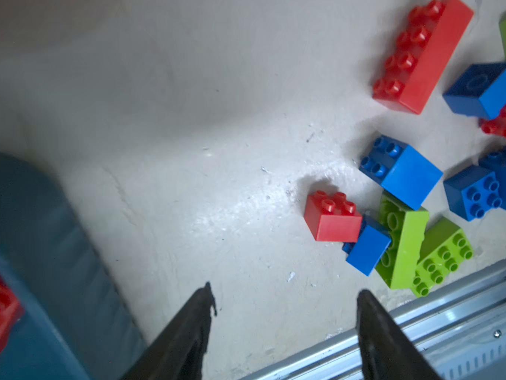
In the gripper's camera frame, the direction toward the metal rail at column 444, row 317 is down.
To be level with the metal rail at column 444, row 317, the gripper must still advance 10.4 cm.
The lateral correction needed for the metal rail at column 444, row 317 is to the right.
